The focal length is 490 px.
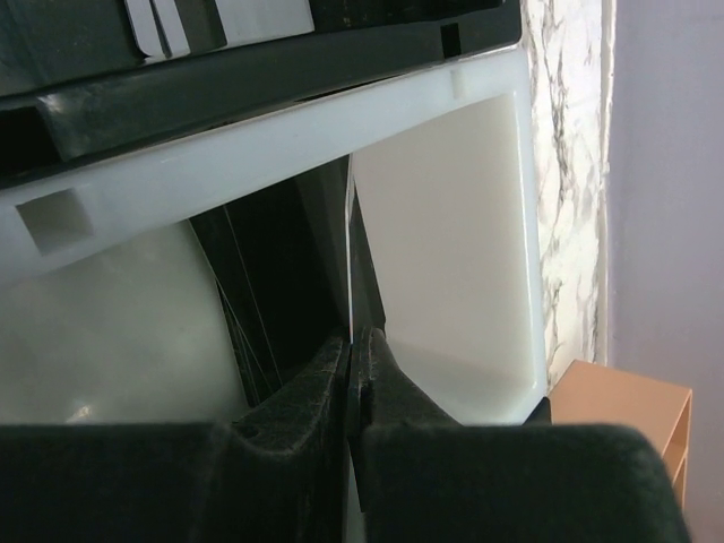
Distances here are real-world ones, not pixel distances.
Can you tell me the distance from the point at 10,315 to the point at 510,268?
0.14 metres

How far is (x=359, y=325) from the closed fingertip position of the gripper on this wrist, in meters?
0.05

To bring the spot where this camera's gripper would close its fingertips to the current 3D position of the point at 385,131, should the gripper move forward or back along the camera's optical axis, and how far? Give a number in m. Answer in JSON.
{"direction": "back", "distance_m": 0.050}

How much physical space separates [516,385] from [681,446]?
30.2 cm

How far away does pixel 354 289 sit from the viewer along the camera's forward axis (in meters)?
0.20

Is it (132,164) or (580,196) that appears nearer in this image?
(132,164)

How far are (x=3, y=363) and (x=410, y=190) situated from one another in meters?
0.13

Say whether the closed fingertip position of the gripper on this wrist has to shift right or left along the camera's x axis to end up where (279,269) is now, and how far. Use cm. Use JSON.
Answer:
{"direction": "left", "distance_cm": 2.6}

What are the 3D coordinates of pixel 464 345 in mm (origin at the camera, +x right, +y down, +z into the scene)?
(39, 28, 184)

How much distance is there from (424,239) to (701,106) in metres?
0.32

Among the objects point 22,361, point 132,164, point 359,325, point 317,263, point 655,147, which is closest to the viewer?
point 132,164

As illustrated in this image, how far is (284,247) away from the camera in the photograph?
0.548 ft

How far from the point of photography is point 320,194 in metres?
0.17

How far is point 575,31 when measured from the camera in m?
0.33

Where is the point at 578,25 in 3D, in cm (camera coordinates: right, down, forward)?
(14.9, -16.9, 32.9)

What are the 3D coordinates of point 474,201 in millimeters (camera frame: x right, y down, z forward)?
(36, -22, 153)

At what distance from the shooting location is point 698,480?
1.530ft

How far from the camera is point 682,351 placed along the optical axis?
17.22 inches

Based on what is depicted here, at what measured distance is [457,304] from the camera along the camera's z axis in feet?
0.58

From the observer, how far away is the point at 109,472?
0.105 ft

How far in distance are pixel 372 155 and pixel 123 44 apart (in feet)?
0.27

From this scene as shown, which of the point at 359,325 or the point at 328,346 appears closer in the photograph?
the point at 328,346

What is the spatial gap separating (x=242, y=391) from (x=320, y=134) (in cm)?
11.7

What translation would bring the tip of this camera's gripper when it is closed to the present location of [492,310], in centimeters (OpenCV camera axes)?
(4.7, -0.6, 1.9)

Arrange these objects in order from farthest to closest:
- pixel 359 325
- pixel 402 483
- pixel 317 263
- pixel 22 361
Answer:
pixel 359 325, pixel 317 263, pixel 22 361, pixel 402 483

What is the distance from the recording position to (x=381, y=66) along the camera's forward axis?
3.81 inches
